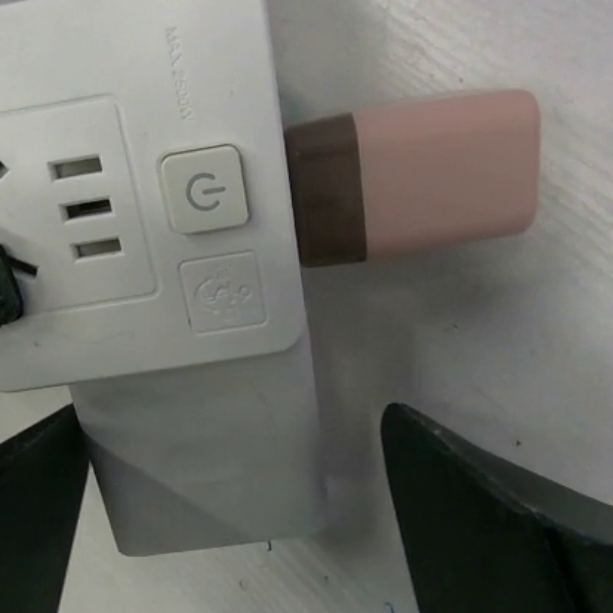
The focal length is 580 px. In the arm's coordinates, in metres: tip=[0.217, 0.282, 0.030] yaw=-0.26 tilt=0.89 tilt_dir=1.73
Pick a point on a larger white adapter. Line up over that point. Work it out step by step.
Larger white adapter: pixel (96, 128)
Spot straight below the gripper: (236, 418)
Gap right in the image ≈ 0.007 m (measured in the arm's xy plane; from this camera angle, the point appears left of the landing spot)
Gap up in the image ≈ 0.057 m
Image right, in the arm's axes = (cos(yaw), sin(yaw)) = (cos(-0.26), sin(-0.26)) = (0.966, -0.257)
Image up, in the arm's axes = (-sin(yaw), cos(yaw)) = (0.257, 0.966)
Move = gap right · image right + gap up · image up = 0.007 · (0.966, -0.257) + 0.057 · (0.257, 0.966) = (0.021, 0.053) m
New position = tip + move = (0.217, 0.282) + (0.021, 0.053) = (0.238, 0.335) m
Distance to move = √(0.021² + 0.053²) = 0.057 m
Lined up before moving (within 0.02 m)? 0.057 ≥ 0.02, so no
